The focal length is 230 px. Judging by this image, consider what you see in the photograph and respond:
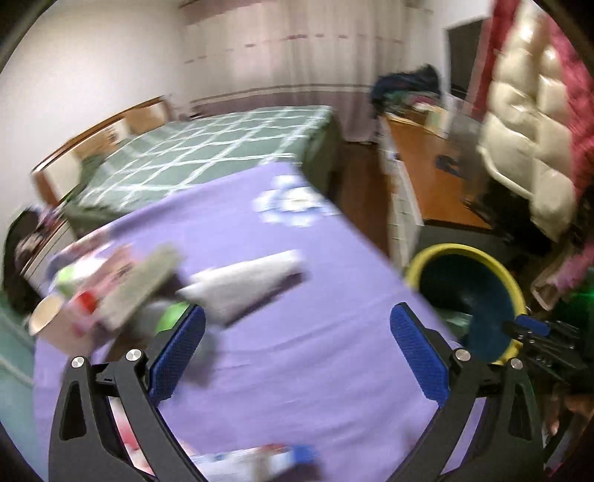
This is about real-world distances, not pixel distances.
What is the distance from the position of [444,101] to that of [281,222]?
84.90 inches

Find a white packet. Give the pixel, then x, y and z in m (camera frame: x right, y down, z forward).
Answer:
(244, 285), at (-0.052, 0.043, 0.231)

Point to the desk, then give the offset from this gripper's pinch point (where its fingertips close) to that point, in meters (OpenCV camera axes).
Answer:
(334,296), offset (0.043, 0.022, 0.109)

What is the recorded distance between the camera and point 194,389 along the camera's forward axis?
0.17m

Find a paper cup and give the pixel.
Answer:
(44, 318)

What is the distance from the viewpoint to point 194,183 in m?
0.87

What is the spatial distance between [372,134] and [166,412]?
9.856 ft

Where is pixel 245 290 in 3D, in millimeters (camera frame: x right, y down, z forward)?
(-51, 48, 231)

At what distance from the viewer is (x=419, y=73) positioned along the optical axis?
148.0 cm

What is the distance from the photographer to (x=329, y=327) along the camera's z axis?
0.698 feet

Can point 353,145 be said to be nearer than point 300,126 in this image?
No

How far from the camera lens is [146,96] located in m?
1.90

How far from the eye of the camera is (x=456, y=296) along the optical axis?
1.208ft

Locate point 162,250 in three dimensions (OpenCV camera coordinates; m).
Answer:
(-0.143, 0.007, 0.219)

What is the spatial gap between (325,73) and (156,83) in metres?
2.15

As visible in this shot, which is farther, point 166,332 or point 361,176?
point 361,176

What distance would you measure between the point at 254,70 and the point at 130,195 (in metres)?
2.46

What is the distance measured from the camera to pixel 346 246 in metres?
0.29

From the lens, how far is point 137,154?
1.54m

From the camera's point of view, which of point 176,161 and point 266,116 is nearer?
point 176,161
